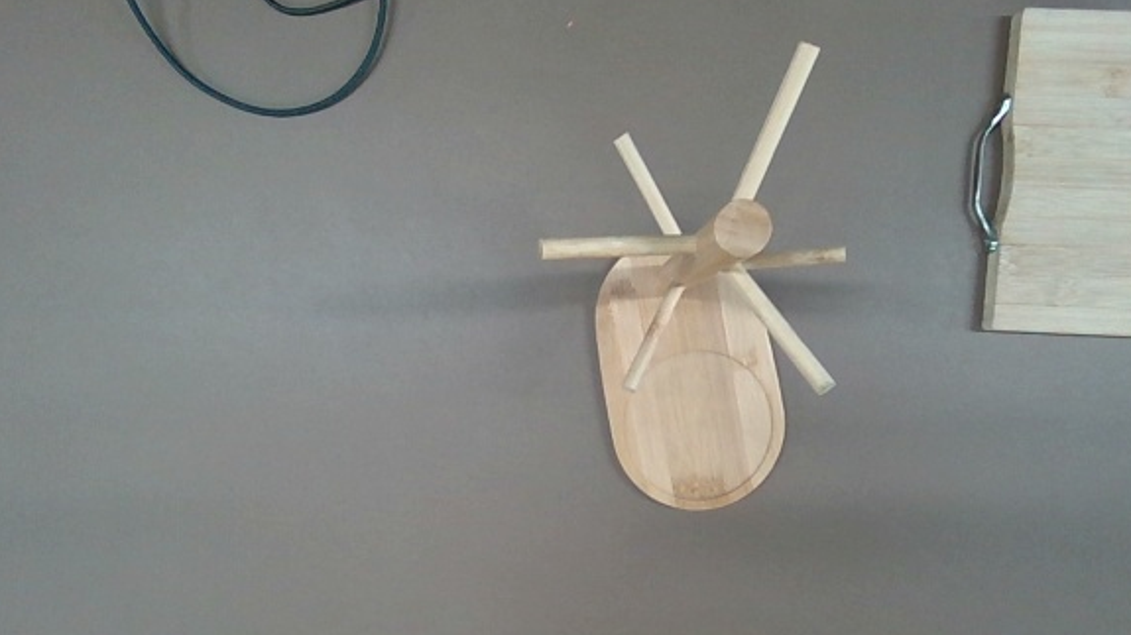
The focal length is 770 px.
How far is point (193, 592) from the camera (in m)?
0.642
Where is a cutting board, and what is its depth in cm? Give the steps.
Position in the image: (1074, 270)
Endpoints: (1086, 333), (1095, 12)
Size in the image = sqrt((1095 - 1086)^2 + (333 - 12)^2) = 321 px
Real size ≈ 23.6 cm
Depth = focal length * real size / size in the image = 770 * 23.6 / 321 = 56.6 cm
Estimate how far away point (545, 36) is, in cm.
58.9
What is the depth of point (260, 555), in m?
0.638
